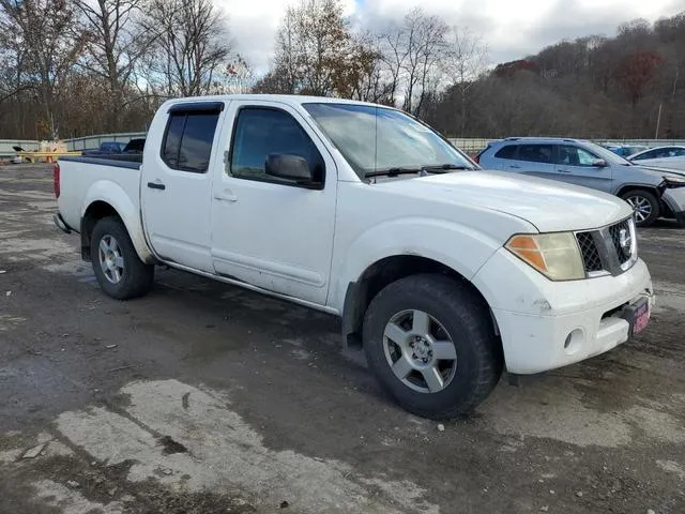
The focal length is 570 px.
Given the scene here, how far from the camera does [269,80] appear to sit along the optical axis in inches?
1516

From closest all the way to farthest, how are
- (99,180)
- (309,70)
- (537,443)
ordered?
(537,443) < (99,180) < (309,70)

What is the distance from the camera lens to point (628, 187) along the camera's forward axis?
1134 centimetres

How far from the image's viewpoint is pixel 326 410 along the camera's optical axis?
3494 millimetres

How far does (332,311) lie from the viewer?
3828 millimetres

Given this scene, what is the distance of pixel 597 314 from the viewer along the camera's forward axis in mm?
3008

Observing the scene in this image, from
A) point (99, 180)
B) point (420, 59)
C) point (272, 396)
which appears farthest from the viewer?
point (420, 59)

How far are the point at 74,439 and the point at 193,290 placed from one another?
122 inches

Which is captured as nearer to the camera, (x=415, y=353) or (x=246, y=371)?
(x=415, y=353)

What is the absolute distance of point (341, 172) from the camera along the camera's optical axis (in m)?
3.67

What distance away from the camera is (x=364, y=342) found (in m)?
3.56

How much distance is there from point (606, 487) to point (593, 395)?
106 centimetres

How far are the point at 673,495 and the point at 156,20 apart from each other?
4939cm

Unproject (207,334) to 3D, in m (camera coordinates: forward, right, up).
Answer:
(4.82, -1.15, -0.66)

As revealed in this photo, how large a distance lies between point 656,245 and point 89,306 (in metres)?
8.43

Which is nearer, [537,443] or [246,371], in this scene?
[537,443]

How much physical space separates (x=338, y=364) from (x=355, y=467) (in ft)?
4.48

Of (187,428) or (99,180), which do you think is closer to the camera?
(187,428)

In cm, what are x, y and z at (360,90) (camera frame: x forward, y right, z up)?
(3681, 115, 1082)

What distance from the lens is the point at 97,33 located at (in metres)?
43.1

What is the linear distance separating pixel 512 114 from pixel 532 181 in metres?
79.8

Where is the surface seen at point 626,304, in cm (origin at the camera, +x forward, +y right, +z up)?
(332, 166, -28)

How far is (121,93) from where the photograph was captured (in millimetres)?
44281
